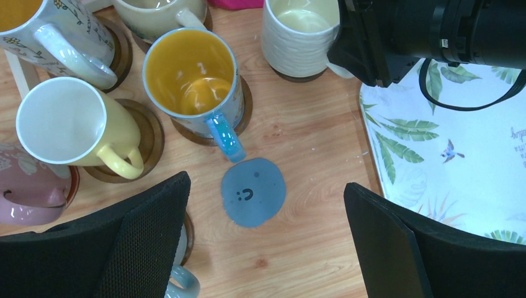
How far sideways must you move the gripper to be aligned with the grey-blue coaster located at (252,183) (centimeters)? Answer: left 2.1 cm
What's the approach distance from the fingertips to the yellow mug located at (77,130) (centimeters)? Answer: 12.9 cm
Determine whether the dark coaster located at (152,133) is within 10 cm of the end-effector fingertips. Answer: no
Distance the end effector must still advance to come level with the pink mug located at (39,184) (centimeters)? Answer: 6.6 cm
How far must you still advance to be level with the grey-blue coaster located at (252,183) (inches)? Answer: 4.3 in
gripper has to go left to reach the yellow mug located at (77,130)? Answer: yes
